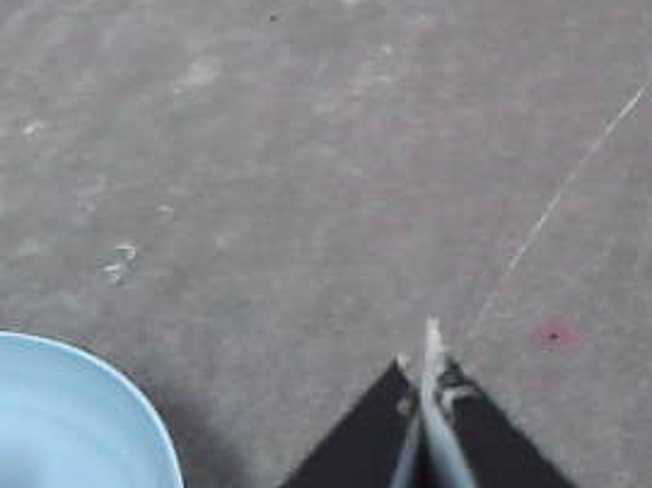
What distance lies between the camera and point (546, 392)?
28.9cm

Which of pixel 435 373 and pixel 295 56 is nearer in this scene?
pixel 435 373

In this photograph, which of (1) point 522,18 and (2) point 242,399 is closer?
(2) point 242,399

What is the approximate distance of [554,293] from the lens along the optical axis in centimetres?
31.9

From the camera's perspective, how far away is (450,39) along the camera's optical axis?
0.462m

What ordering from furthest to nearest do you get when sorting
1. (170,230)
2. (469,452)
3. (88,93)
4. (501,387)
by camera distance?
(88,93)
(170,230)
(501,387)
(469,452)

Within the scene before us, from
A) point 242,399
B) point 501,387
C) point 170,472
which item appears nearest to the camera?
point 170,472

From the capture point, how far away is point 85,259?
391mm

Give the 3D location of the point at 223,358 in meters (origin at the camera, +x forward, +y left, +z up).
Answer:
(0.331, 0.030, -0.034)

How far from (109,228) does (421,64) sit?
14.4cm

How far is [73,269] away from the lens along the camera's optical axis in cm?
38.7

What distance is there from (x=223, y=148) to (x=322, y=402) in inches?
6.00

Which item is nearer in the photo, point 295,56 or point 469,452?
point 469,452

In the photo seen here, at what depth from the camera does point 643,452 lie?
26.6cm

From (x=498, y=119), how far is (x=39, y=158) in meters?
0.190

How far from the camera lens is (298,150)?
1.365 feet

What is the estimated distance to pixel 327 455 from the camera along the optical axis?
0.103 meters

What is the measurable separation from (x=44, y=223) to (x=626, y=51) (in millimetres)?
233

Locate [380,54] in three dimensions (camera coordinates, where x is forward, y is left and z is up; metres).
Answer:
(0.466, -0.023, 0.082)

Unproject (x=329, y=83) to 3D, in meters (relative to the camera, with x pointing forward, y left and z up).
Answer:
(0.454, -0.001, 0.067)

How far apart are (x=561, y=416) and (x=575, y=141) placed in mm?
130

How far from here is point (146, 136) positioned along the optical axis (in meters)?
0.452

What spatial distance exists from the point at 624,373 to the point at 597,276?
0.135 feet
